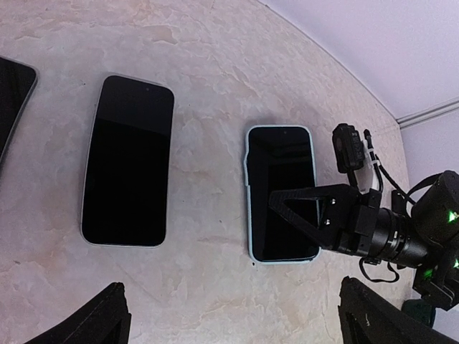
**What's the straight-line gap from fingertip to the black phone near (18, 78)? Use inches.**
8.9 in

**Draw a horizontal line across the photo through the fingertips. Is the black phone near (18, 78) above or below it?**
above

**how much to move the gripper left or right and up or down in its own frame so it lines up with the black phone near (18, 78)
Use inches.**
7.0 in to the left and 3.6 in up

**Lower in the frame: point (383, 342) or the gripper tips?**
point (383, 342)

